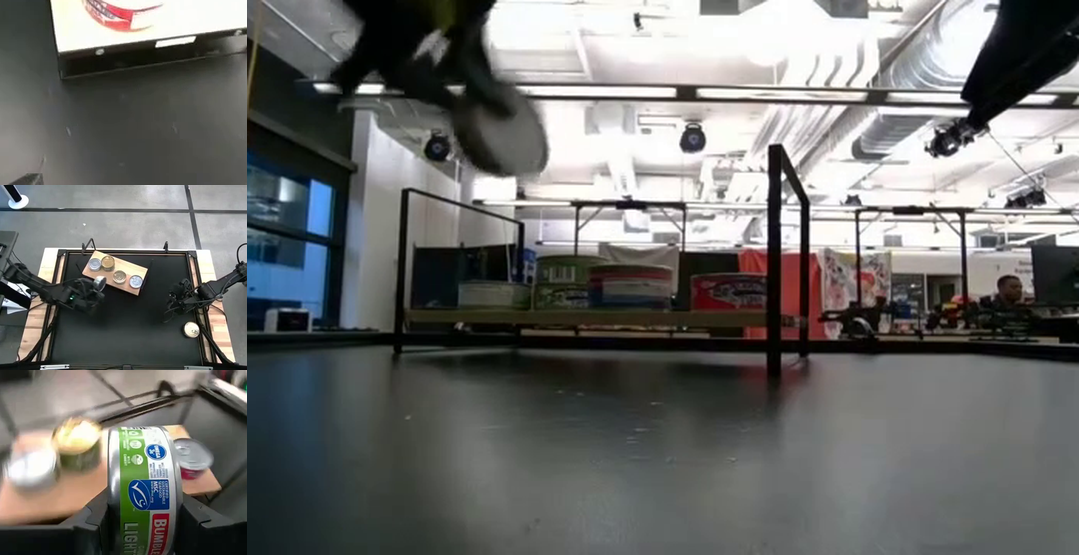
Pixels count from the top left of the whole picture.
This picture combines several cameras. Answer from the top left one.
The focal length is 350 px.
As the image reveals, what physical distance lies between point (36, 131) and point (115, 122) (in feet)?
0.24

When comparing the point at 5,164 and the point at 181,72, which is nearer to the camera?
the point at 5,164

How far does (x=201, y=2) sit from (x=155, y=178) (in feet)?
0.55

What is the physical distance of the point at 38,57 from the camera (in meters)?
0.34

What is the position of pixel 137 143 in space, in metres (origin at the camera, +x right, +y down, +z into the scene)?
(0.013, 0.048, 0.319)

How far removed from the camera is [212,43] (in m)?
0.35

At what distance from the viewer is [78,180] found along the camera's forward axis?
0.30 meters

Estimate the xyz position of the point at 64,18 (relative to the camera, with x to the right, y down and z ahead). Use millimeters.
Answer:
(-52, -64, 314)

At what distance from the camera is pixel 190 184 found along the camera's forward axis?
0.31 m

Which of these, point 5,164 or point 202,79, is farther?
point 202,79

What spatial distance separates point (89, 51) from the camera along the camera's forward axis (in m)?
0.31

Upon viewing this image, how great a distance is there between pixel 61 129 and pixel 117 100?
6.0cm

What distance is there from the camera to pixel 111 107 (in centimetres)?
33.2

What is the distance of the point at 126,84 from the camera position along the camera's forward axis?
1.126 feet

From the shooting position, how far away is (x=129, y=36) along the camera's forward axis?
1.021 ft

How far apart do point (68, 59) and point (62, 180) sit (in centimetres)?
10.7

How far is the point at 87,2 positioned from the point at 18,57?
8.9 cm

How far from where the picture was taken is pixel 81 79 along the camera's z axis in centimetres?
34.0

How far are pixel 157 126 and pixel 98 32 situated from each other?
4.00 inches

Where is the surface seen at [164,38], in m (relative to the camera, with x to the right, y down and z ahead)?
(0.036, -0.046, 0.315)
